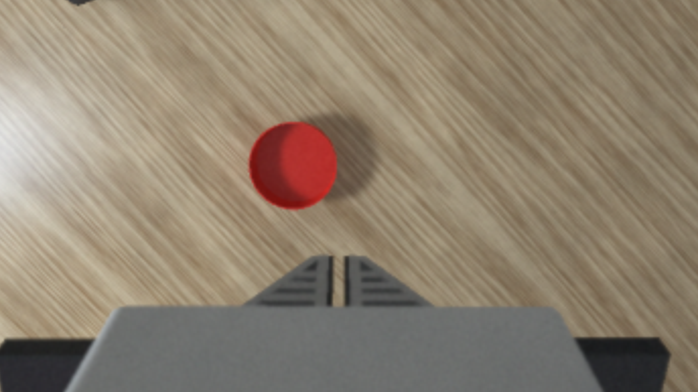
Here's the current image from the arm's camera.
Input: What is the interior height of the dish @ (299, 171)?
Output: 18 mm
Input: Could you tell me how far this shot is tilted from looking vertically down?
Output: 13 deg
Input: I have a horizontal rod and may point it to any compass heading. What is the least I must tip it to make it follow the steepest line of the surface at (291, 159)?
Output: 0 deg
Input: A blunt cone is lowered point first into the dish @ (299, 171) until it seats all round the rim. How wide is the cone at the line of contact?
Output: 63 mm
